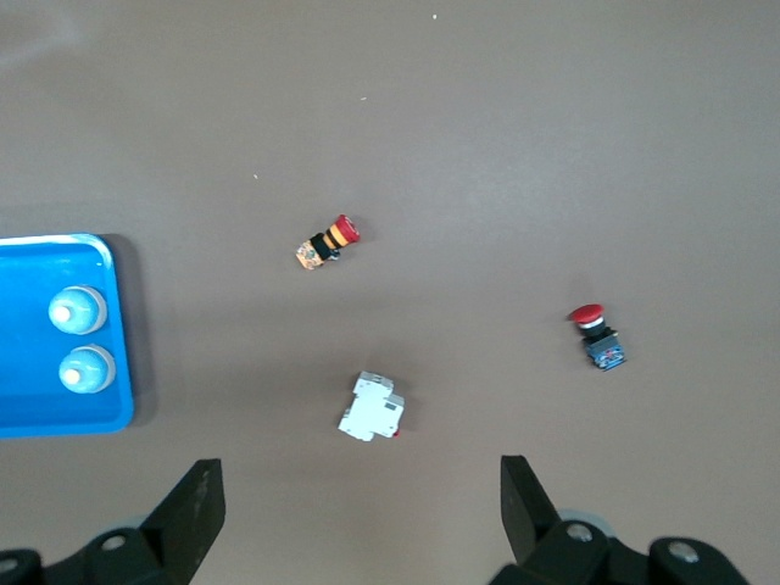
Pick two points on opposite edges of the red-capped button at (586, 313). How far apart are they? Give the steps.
Actual size ~ 3.8 cm
Opposite edges: (571, 319), (602, 309)
Size in pixels = sqrt((602 - 571)**2 + (319 - 309)**2) = 33 px
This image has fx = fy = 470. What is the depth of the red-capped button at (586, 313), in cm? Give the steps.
Depth = focal length * actual size / size in pixels = 470 * 3.8 / 33 = 54.1 cm
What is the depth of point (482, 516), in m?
0.639
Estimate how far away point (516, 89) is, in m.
0.565
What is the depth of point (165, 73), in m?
0.584
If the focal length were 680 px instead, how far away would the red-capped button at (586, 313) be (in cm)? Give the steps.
Depth = focal length * actual size / size in pixels = 680 * 3.8 / 33 = 78.3 cm
